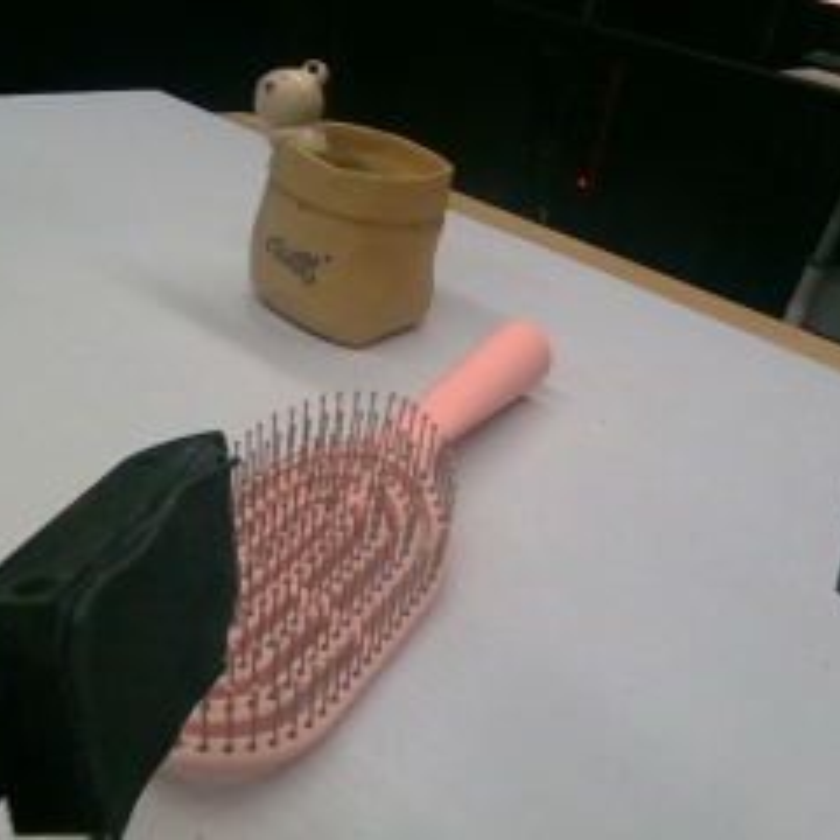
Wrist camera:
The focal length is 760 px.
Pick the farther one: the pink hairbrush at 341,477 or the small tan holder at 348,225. The small tan holder.
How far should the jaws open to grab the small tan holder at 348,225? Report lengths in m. 0.075m.
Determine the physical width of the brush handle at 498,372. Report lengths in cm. 2.4cm.
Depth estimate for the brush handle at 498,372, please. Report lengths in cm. 28.8cm.
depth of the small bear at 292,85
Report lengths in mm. 300mm.
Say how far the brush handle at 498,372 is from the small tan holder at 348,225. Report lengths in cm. 8.6cm.
